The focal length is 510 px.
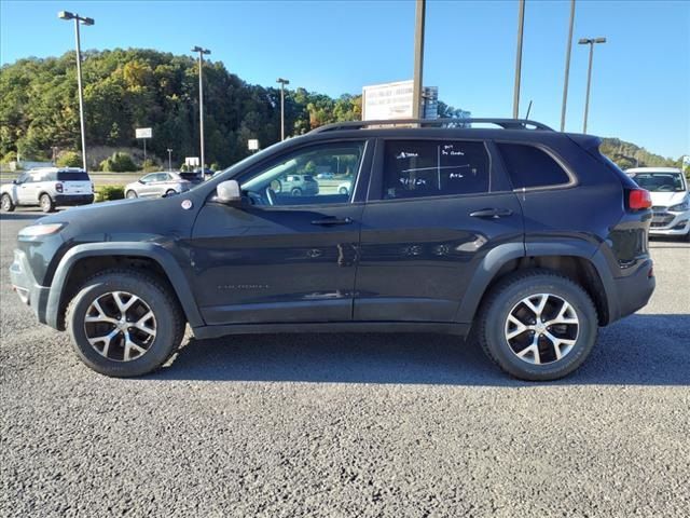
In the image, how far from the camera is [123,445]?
285cm

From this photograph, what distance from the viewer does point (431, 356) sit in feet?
14.0

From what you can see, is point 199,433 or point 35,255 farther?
point 35,255

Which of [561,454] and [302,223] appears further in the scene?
[302,223]

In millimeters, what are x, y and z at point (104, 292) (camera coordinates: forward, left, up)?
(3666, 1742, -246)

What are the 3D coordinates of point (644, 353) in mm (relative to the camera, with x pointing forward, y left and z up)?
(4363, -2575, -812)

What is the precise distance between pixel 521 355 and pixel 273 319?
1828mm

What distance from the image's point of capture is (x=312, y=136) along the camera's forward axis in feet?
12.4

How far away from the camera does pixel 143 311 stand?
3.72 metres

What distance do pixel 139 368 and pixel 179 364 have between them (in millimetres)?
373

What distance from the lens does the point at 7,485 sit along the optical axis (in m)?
2.49

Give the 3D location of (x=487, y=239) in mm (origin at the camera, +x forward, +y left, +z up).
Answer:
(3621, -1020, 142)

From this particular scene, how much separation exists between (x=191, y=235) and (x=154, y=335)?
78cm

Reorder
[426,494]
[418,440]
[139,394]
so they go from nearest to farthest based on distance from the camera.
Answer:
[426,494]
[418,440]
[139,394]

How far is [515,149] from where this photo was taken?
380 cm

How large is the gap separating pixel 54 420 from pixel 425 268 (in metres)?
2.60

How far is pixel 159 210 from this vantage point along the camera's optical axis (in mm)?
3645

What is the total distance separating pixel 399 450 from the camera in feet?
9.17

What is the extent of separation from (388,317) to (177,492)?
184 cm

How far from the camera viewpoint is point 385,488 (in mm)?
2465

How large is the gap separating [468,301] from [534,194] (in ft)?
3.01

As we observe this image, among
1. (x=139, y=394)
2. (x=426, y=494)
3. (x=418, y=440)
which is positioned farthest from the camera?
(x=139, y=394)

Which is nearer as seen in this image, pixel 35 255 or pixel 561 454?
pixel 561 454
